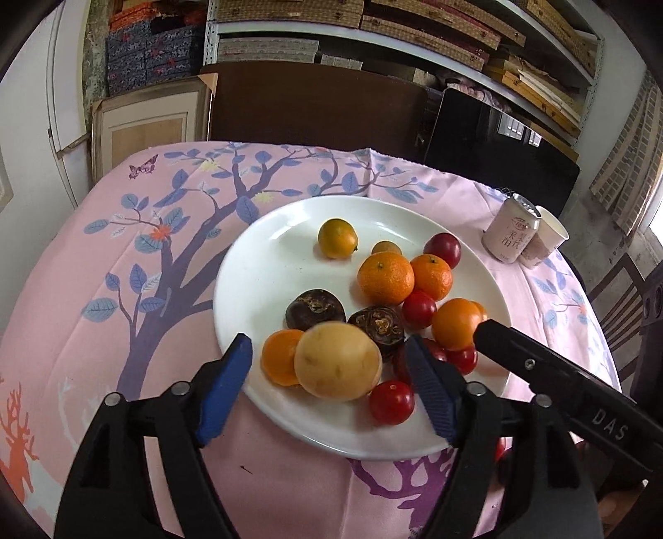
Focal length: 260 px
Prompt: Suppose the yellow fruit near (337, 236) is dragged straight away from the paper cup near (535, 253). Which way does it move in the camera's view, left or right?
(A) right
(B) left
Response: B

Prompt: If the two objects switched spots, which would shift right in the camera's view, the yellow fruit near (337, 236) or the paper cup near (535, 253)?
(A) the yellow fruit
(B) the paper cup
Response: A

